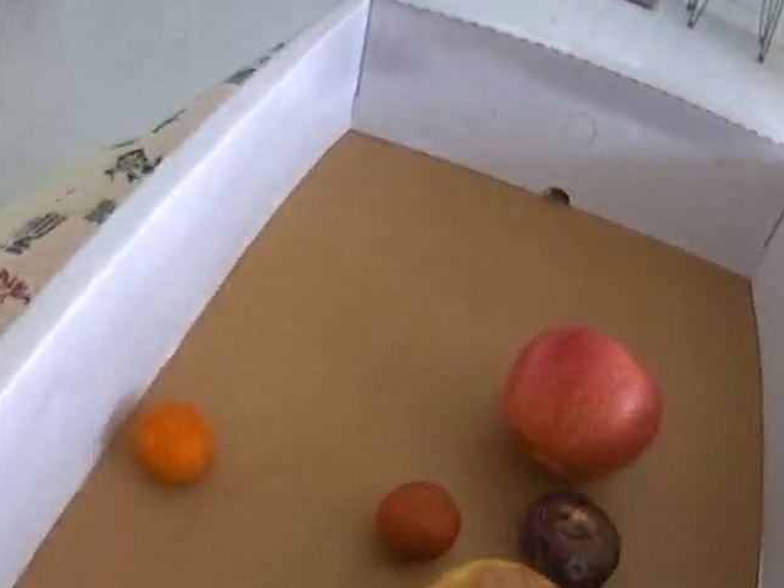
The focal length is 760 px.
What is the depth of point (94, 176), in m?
0.436
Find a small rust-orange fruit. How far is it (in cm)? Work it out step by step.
Pixel: (416, 519)
Edges: (374, 522), (461, 522)
Size in pixels = 461 - 374 = 87 px
Physical size ≈ 3.3 cm
Distance = focal length * physical size / size in pixels = 760 * 3.3 / 87 = 28.8 cm
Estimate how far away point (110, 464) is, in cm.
30.7
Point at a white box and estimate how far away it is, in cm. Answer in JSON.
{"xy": [47, 358], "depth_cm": 22.7}
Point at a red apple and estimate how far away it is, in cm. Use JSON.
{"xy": [583, 403], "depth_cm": 28.4}
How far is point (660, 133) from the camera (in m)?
0.389
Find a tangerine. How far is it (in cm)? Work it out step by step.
Pixel: (174, 444)
Edges: (133, 443), (215, 443)
Size in pixels = 215 - 133 = 82 px
Physical size ≈ 3.2 cm
Distance = focal length * physical size / size in pixels = 760 * 3.2 / 82 = 29.7 cm
